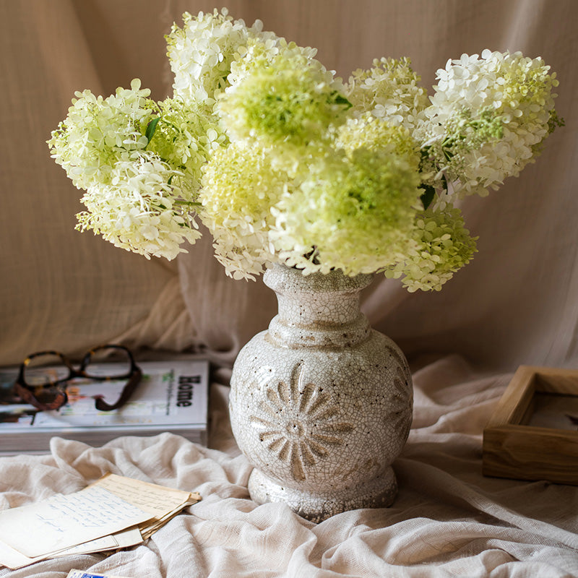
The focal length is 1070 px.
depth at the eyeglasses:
1.3 m
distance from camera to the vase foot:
1.0 m
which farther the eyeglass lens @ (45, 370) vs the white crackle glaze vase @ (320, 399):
The eyeglass lens
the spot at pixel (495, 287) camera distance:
1.3 m
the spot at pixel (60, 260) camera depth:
1.4 m
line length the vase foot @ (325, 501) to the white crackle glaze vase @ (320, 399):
0.1 m
